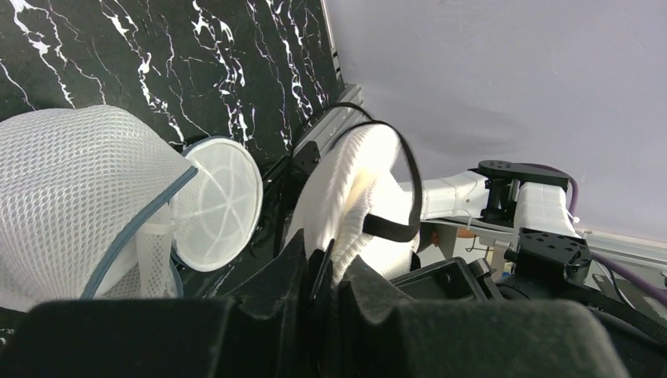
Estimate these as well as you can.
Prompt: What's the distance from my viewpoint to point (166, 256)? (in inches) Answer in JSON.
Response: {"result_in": 12}

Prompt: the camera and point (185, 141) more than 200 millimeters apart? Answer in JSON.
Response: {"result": true}

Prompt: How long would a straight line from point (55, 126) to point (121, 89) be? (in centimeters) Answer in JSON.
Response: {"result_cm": 10}

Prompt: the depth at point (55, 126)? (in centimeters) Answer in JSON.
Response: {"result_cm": 22}

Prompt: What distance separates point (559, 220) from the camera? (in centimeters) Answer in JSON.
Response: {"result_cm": 37}

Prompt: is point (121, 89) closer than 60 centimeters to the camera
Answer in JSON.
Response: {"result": true}

